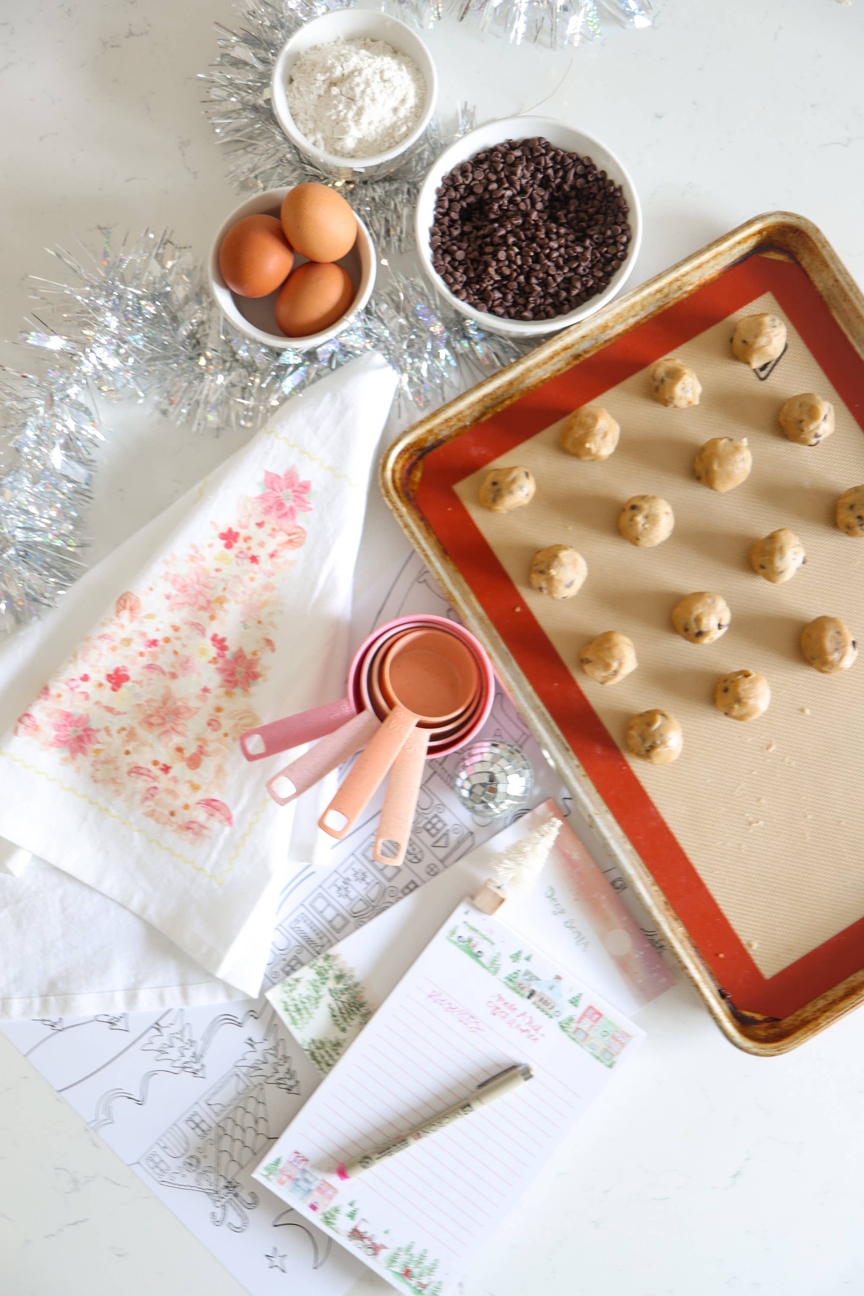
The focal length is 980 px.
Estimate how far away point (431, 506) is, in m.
0.672
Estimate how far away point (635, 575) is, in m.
0.669
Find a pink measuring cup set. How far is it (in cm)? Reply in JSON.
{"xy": [385, 725], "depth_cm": 58.7}
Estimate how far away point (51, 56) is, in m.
0.684
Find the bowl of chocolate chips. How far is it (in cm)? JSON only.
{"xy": [527, 226], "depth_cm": 62.6}
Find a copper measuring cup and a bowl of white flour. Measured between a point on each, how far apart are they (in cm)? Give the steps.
Copper measuring cup: pixel (417, 700), depth ≈ 63.5 cm
Bowl of white flour: pixel (354, 91), depth ≈ 60.9 cm
Gap across the image ≈ 38.1 cm
Depth gap = 63.5 - 60.9 = 2.6 cm
Straight-line distance = sqrt(gap across the image^2 + depth gap^2) = sqrt(38.1^2 + 2.6^2) = 38.2 cm
